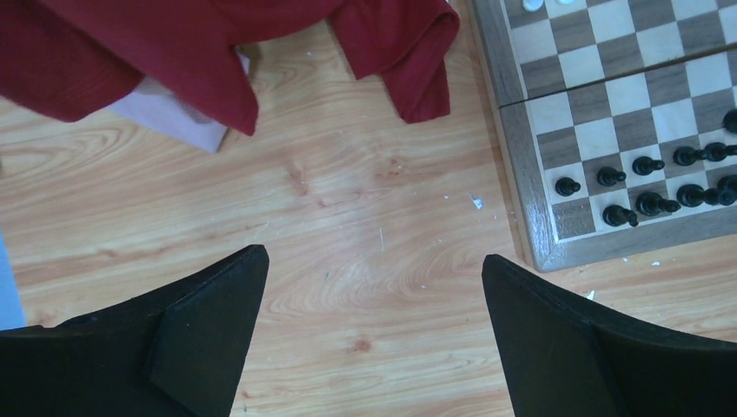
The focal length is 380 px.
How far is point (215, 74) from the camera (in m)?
0.201
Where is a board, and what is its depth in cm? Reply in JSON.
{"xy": [559, 48], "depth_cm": 30.1}
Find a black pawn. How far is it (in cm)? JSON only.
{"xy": [610, 175], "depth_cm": 29.6}
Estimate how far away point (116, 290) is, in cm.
37.9
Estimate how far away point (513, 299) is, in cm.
11.5
